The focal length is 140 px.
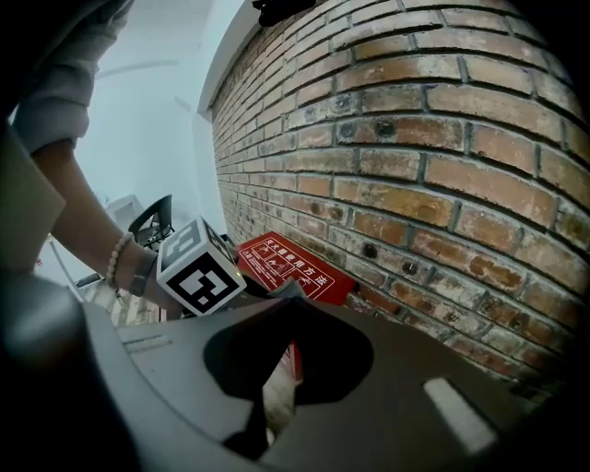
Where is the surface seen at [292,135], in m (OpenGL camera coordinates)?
(-0.008, 0.281, -0.349)

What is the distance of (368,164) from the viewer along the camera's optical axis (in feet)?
0.75

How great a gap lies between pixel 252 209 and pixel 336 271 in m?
0.57

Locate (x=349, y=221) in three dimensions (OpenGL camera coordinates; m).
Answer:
(0.123, 0.026, -0.301)

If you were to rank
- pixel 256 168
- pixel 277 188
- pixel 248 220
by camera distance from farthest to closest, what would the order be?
pixel 248 220 > pixel 256 168 > pixel 277 188

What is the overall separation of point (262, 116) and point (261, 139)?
8.9 centimetres

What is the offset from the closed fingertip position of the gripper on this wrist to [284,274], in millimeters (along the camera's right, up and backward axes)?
(-20, -48, -229)

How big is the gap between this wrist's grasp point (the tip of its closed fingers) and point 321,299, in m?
0.19

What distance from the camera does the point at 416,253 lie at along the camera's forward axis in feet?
0.67

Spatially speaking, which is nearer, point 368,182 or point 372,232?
point 368,182

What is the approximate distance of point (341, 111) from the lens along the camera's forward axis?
8.81 inches

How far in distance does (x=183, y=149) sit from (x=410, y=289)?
1.77 metres

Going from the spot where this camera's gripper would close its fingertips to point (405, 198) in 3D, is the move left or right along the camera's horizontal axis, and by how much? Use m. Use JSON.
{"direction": "right", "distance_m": 0.193}

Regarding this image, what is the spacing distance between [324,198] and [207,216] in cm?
143.6

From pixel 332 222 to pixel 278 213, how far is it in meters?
0.25

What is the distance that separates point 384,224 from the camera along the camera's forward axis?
0.787ft

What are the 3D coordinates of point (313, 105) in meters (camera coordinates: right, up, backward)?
(0.045, 0.308, -0.264)

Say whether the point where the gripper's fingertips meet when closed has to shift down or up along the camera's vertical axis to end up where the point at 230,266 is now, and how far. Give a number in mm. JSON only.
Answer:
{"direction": "up", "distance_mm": 20}

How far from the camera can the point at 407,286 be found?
227 millimetres

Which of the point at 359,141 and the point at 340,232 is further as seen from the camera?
the point at 340,232

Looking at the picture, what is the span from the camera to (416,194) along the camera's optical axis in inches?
7.13

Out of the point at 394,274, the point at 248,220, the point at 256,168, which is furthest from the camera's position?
the point at 248,220

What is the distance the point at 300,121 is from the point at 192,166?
134.3 cm

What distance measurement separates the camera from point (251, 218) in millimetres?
776

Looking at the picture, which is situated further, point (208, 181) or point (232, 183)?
point (208, 181)

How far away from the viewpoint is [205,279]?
0.11 m

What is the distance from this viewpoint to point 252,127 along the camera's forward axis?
498 millimetres
